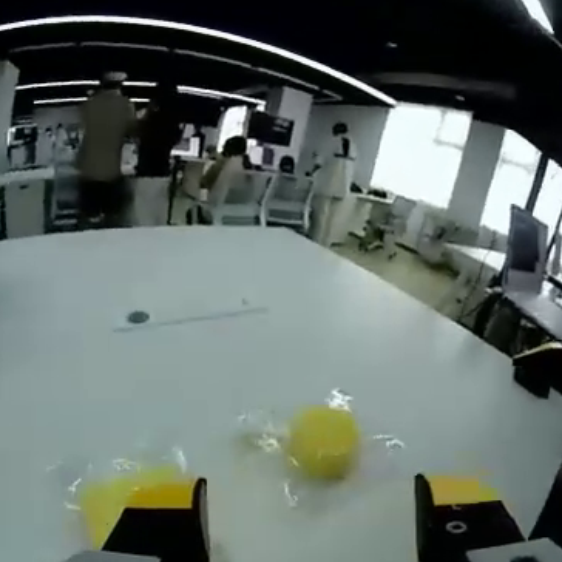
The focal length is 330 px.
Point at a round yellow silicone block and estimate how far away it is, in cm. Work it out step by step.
Location: (323, 439)
Opposite edges: (288, 437), (359, 447)
Apparent size = √((359 - 288)² + (447 - 437)²) = 72 px
Actual size ≈ 7.3 cm
Distance from the camera = focal length · actual size / apparent size = 330 · 7.3 / 72 = 33.5 cm
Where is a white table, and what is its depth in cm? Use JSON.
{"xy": [44, 375], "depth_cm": 31.7}
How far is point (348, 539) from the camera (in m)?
0.26
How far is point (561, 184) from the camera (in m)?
3.29
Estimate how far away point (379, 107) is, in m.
5.11
